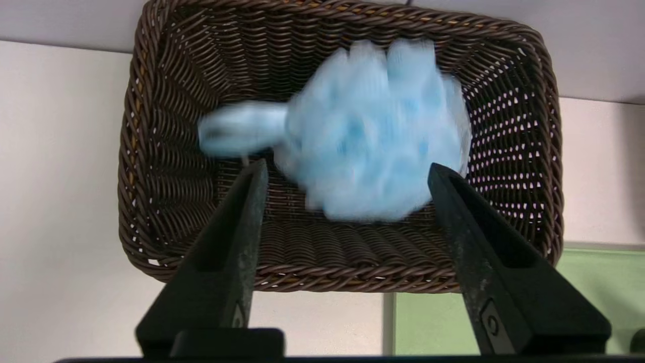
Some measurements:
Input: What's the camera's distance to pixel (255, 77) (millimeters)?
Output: Around 308 millimeters.
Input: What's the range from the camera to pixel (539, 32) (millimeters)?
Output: Approximately 265 millimeters.
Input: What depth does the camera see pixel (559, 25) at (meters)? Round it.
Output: Its depth is about 0.26 meters.
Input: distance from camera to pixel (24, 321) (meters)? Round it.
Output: Close to 0.27 meters.
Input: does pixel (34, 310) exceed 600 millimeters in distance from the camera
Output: No
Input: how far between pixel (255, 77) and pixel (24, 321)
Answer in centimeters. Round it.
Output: Somewhere around 29 centimeters.
